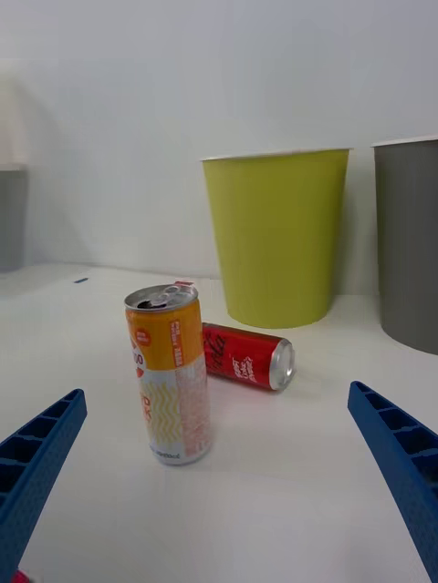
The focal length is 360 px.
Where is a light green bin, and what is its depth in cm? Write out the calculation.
Location: (275, 238)
Edge pixels: (275, 154), (289, 327)
Apparent size = sqrt((289 - 275)**2 + (327 - 154)**2) = 174 px
True size ~ 22.5 cm
Distance from the camera = focal length * true size / apparent size = 360 * 22.5 / 174 = 46.6 cm
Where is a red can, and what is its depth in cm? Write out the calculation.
Location: (247, 355)
Edge pixels: (241, 383), (251, 332)
Apparent size = sqrt((251 - 241)**2 + (383 - 332)**2) = 52 px
True size ~ 5.4 cm
Distance from the camera = focal length * true size / apparent size = 360 * 5.4 / 52 = 37.4 cm
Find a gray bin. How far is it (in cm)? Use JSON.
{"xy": [407, 241], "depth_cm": 38.0}
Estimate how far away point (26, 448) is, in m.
0.117
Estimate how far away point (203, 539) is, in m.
0.218
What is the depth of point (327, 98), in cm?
51.4
